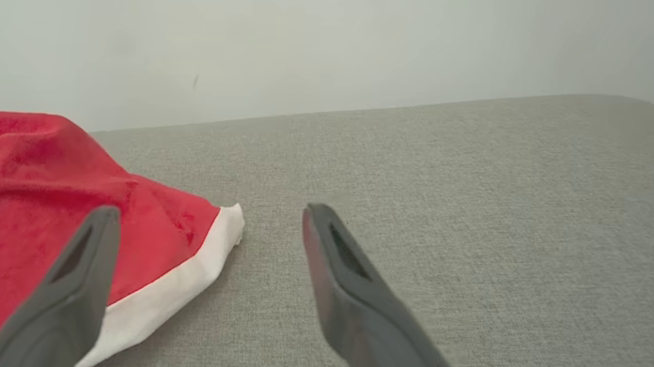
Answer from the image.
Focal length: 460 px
Question: Work out how far the spot at pixel (x=638, y=355) is from the camera's viewpoint.
Answer: The spot at pixel (x=638, y=355) sits about 22.9 cm away.

Question: How far is the spot at pixel (x=365, y=287) located from the spot at pixel (x=99, y=152)?
Answer: 21.7 cm

Question: I'd like the distance from the camera to the spot at pixel (x=99, y=152).
Answer: Depth: 24.9 cm.

Question: Give me the depth of the spot at pixel (x=362, y=284).
Answer: I'd estimate 8.8 cm.

